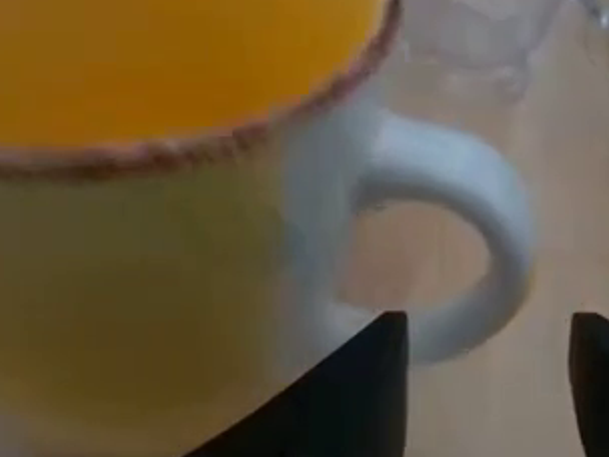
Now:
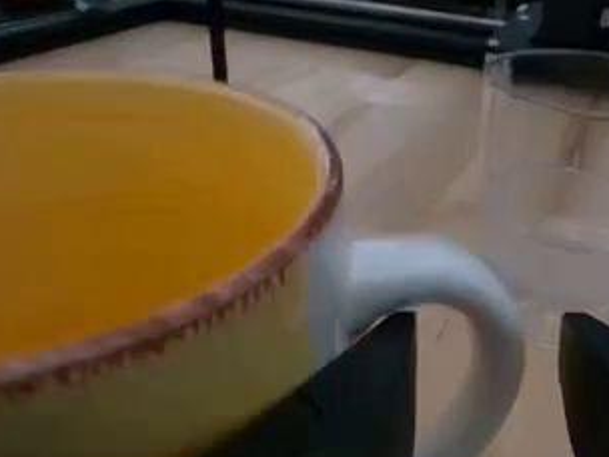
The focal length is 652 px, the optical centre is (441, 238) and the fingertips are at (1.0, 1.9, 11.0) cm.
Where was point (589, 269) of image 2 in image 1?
[495, 38]
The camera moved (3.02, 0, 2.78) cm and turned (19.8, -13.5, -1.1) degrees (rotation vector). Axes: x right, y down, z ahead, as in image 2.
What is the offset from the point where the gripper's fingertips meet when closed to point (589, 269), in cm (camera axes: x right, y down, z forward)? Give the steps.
Match in image 1: (495, 38)
Lens distortion: small
Without the rotation = (495, 38) rotated by (-19.8, 13.5, 1.1) degrees = (653, 269)
Disparity in x = 653 - 589 = 64 px
Pixels from centre = 653 - 441 = 212 px
Depth = (focal length * move right - pixels from centre * move ahead) / disparity = (652 * 3.02 - 212 * 2.78) / 64 = (1969.04 - 589.36) / 64 = 1379.68 / 64 = 21.6 cm
Right of the camera = (x - centre x) * depth / focal length = (589 - 441) * 21.6 / 652 = 4.9 cm
Down from the camera = (y - centre y) * depth / focal length = (269 - 238) * 21.6 / 652 = 1.0 cm
Offset = (right, down, depth) - fingertips = (4.9, 1.0, 21.6) - (1.0, 1.9, 11.0) = (3.9, -0.9, 10.6) cm
Between the fingers? no
